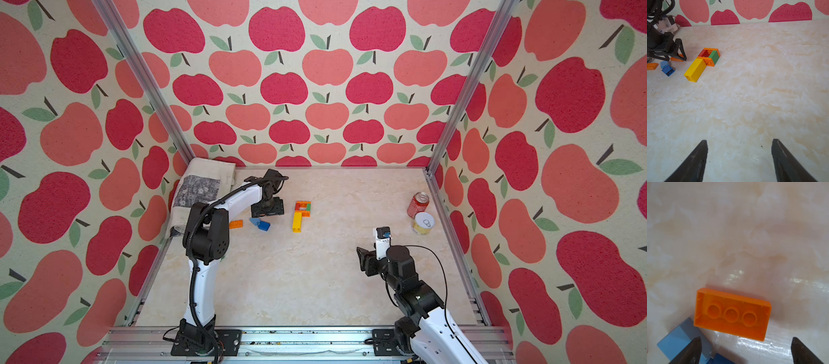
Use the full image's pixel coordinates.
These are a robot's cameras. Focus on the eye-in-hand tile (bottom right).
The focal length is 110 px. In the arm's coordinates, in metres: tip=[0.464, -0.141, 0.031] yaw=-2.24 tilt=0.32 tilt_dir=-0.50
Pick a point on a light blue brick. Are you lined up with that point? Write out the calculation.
Light blue brick: at (679, 341)
Going straight down, the gripper lands at: (746, 339)
Offset right in the image: about -0.062 m
Offset up in the image: about -0.004 m
Image right, in the arm's axes = (cos(yaw), sin(yaw)) = (cos(-2.24), sin(-2.24)) = (-0.620, -0.784)
Image up, in the arm's axes = (-sin(yaw), cos(yaw)) = (0.784, -0.620)
Move = offset right * image right + offset up * image up = -0.062 * (-0.620, -0.784) + (-0.004) * (0.784, -0.620) = (0.035, 0.051) m
New position = tip + move = (0.464, -0.141) + (0.035, 0.051) = (0.499, -0.090) m
Length of the move = sqrt(0.035^2 + 0.051^2) = 0.062 m
Lined up (within 0.02 m)? 0.062 >= 0.02, so no
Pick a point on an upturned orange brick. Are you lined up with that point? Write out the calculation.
Upturned orange brick: at (733, 315)
Going straight down, the gripper lands at: (746, 339)
Offset right in the image: about -0.012 m
Offset up in the image: about 0.018 m
Image right, in the arm's axes = (cos(yaw), sin(yaw)) = (cos(-2.24), sin(-2.24)) = (-0.620, -0.784)
Image up, in the arm's axes = (-sin(yaw), cos(yaw)) = (0.784, -0.620)
Move = offset right * image right + offset up * image up = -0.012 * (-0.620, -0.784) + 0.018 * (0.784, -0.620) = (0.022, -0.002) m
New position = tip + move = (0.464, -0.141) + (0.022, -0.002) = (0.486, -0.143) m
Length of the move = sqrt(0.022^2 + (-0.002)^2) = 0.022 m
Lined up (within 0.02 m)? 0.022 >= 0.02, so no
